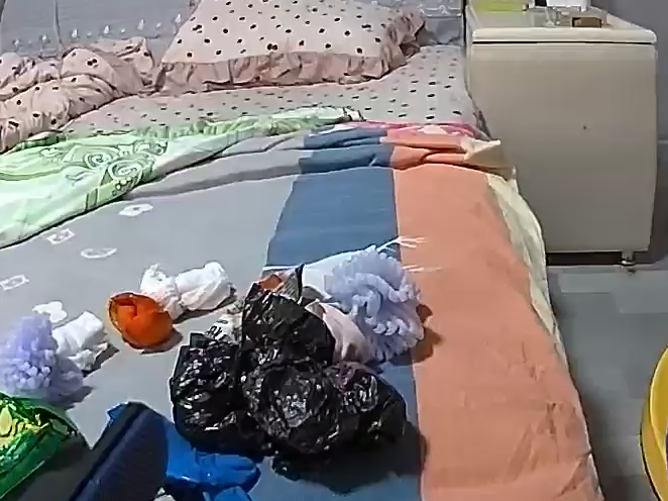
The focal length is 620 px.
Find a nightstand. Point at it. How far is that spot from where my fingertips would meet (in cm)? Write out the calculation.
Where the fingertips would meet: pixel (425, 400), depth ~ 12.9 cm
Nightstand: pixel (569, 99), depth ~ 139.5 cm
Forward = object depth - fingertip depth = 139.5 - 12.9 = 126.6 cm
Right of the fingertips ~ 34.6 cm
Down from the fingertips ~ -33.8 cm
Total distance = sqrt(forward**2 + right**2 + down**2) = sqrt(126.6**2 + 34.6**2 + (-33.8)**2) = 135.5 cm
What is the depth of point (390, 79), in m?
1.62
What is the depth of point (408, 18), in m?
2.02
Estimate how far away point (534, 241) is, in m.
0.64
